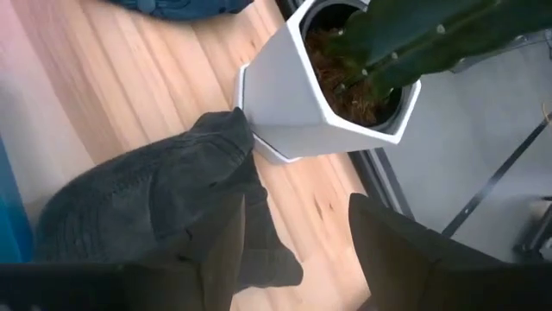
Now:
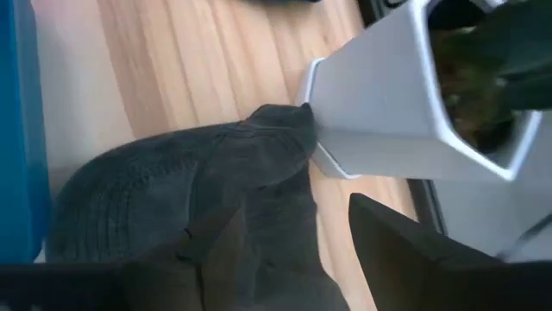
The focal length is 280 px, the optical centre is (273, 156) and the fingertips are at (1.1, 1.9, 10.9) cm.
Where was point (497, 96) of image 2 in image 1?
[373, 79]
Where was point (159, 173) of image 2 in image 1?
[120, 189]
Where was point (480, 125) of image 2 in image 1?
[375, 102]
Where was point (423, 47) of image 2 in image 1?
[302, 57]
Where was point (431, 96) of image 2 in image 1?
[316, 92]
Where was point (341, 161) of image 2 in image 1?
[280, 149]
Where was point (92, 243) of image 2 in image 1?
[73, 256]
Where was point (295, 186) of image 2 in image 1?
[244, 176]
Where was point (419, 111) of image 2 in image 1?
[312, 105]
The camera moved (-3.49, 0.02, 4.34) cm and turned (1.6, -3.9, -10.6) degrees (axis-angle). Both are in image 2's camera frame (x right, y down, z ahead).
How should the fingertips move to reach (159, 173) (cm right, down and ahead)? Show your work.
Match in image 1: (120, 189)
Lens distortion: small, but the parallax is too slight for a reliable depth
Depth by eye ≈ 18.3 cm
Right of the camera = (x - centre x) · depth / focal length = (159 - 273) · 18.3 / 280 = -7.5 cm
Down from the camera = (y - centre y) · depth / focal length = (173 - 156) · 18.3 / 280 = 1.1 cm
Offset = (right, down, depth) - fingertips = (-7.5, 1.1, 18.3) - (1.1, 1.9, 10.9) = (-8.6, -0.8, 7.4) cm
Would the fingertips close on that exact spot? no
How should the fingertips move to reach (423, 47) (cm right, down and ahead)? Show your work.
Match in image 1: (302, 57)
Lens distortion: small
Corrected for the turn = (302, 57) rotated by (-1.6, 3.9, 10.6) degrees = (338, 73)
Shift in x = 338 - 423 = -85 px
Pixels from centre = 338 - 273 = 65 px
Depth = (focal length · move right - pixels from centre · move ahead) / shift = (280 · (-3.49) - 65 · 4.34) / (-85) = (-977.2 - 282.1) / (-85) = -1259.3 / (-85) = 14.8 cm
Right of the camera ≈ 8.0 cm
Down from the camera ≈ -5.9 cm
Offset = (right, down, depth) - fingertips = (8.0, -5.9, 14.8) - (1.1, 1.9, 10.9) = (6.9, -7.8, 3.9) cm
Would the fingertips close on that exact spot? no
